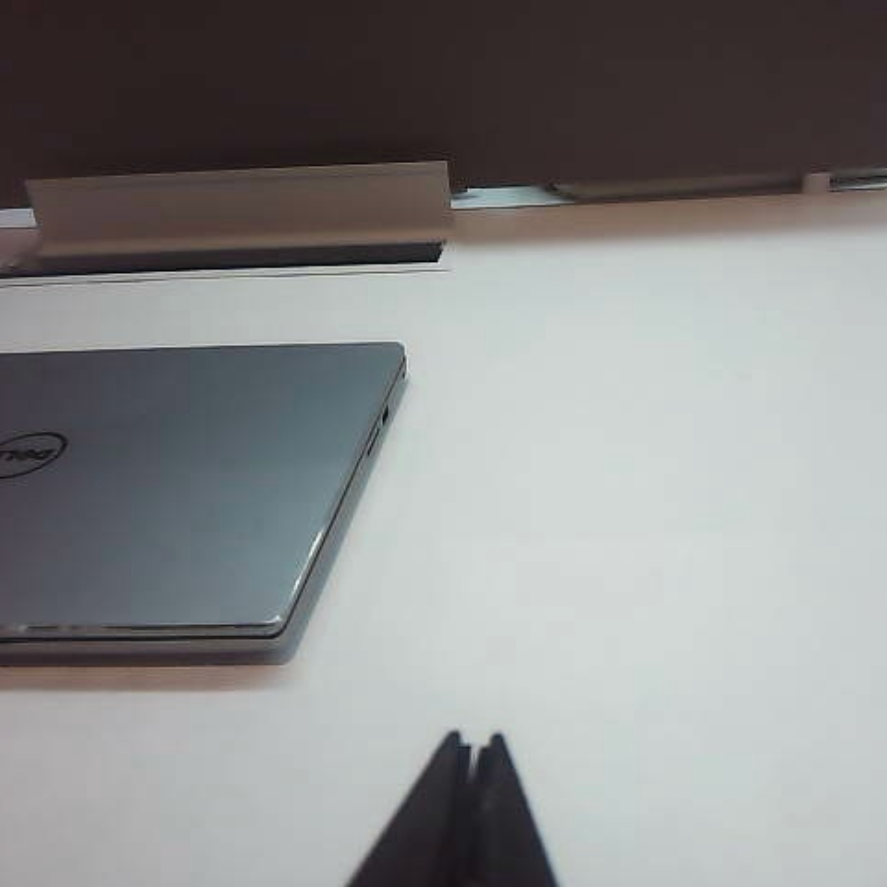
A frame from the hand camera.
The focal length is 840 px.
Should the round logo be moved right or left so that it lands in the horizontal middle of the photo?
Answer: right
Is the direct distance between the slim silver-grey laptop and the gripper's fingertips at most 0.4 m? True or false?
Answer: True
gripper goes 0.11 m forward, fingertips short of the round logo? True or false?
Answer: True
